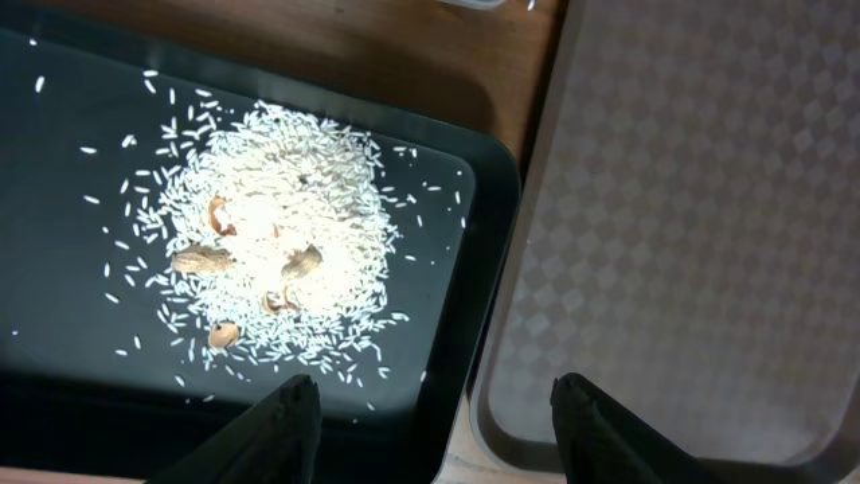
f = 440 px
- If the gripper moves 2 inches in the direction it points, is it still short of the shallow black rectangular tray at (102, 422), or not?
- yes
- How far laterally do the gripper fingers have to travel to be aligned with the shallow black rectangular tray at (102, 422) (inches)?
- My estimate is 6.4 inches left.
